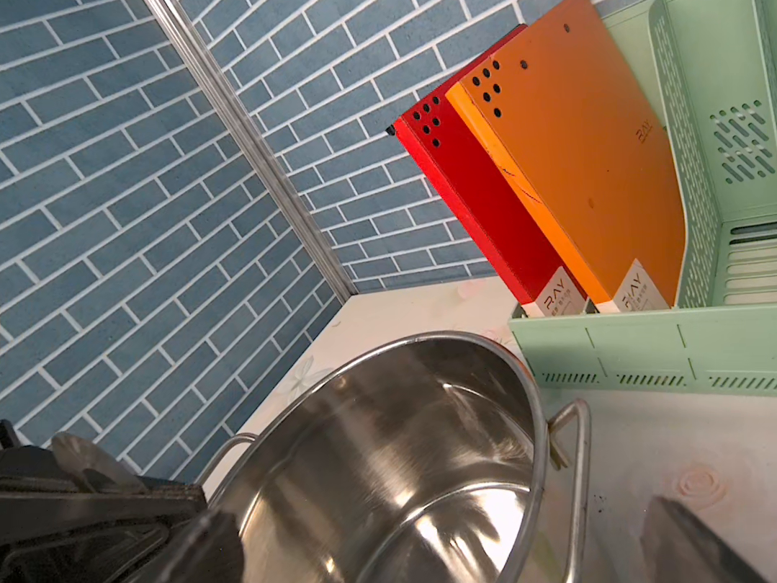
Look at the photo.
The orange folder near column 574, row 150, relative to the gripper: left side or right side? right
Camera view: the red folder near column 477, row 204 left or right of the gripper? right
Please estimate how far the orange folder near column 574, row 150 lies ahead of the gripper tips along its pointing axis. 35.6 cm
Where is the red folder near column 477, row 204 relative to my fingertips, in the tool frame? right 4.1 cm / down 7.7 cm / forward 35.1 cm
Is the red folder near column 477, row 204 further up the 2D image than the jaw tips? yes
